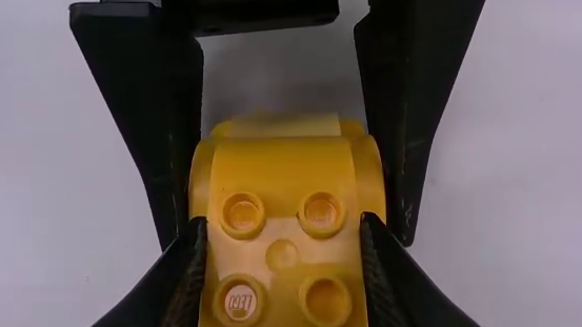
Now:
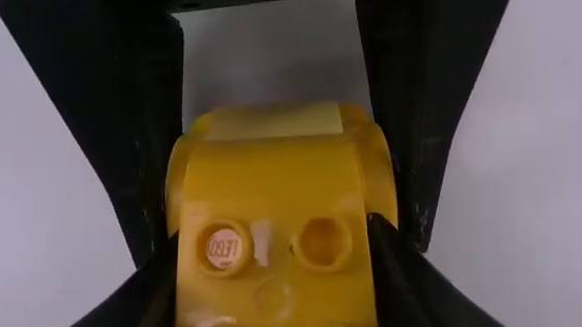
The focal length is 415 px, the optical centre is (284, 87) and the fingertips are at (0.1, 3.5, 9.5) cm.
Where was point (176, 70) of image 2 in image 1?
[197, 86]
